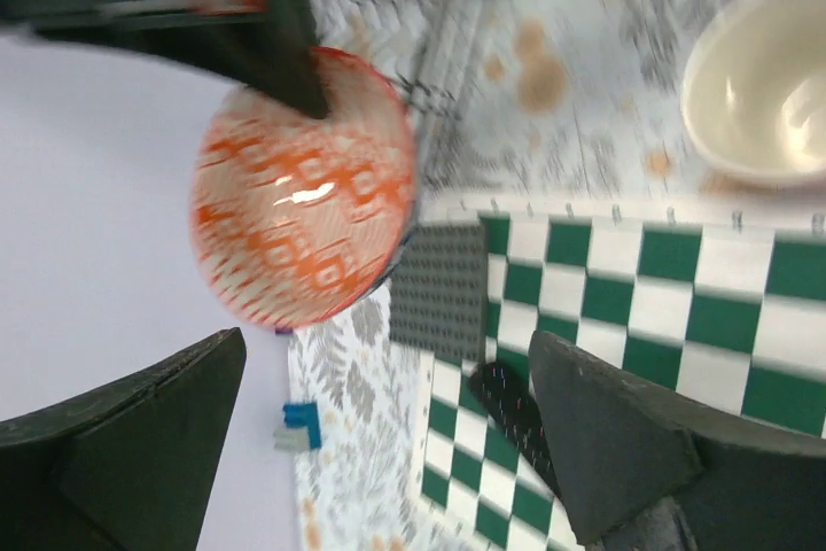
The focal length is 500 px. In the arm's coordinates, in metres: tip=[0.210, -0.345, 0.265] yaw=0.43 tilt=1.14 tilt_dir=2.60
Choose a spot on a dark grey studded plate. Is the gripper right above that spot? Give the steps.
Dark grey studded plate: pixel (439, 278)
Spot straight below the gripper: (698, 303)
Offset right in the picture ≈ -0.220 m
Offset up in the picture ≈ 0.012 m
Picture right, in the arm's axes = (cos(yaw), sin(yaw)) = (cos(0.43), sin(0.43)) = (0.909, 0.417)
Picture up, in the arm's axes = (-sin(yaw), cos(yaw)) = (-0.417, 0.909)
Move = offset right × picture right + offset up × picture up = -0.220 × (0.909, 0.417) + 0.012 × (-0.417, 0.909) = (-0.205, -0.081) m
New position = tip + move = (0.210, -0.345) + (-0.205, -0.081) = (0.005, -0.426) m
Distance to move = √((-0.205)² + (-0.081)²) = 0.220 m
Lined up (within 0.02 m)? 0.220 ≥ 0.02, so no
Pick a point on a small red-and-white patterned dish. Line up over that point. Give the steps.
Small red-and-white patterned dish: pixel (304, 180)
Spot straight below the gripper: (698, 303)
Offset right in the picture ≈ -0.099 m
Offset up in the picture ≈ 0.065 m
Picture right, in the arm's axes = (cos(yaw), sin(yaw)) = (cos(0.43), sin(0.43)) = (0.909, 0.417)
Picture up, in the arm's axes = (-sin(yaw), cos(yaw)) = (-0.417, 0.909)
Move = offset right × picture right + offset up × picture up = -0.099 × (0.909, 0.417) + 0.065 × (-0.417, 0.909) = (-0.117, 0.018) m
New position = tip + move = (0.210, -0.345) + (-0.117, 0.018) = (0.093, -0.327) m
Distance to move = √((-0.117)² + 0.018²) = 0.118 m
Already lined up (within 0.02 m)? 0.118 ≥ 0.02, so no
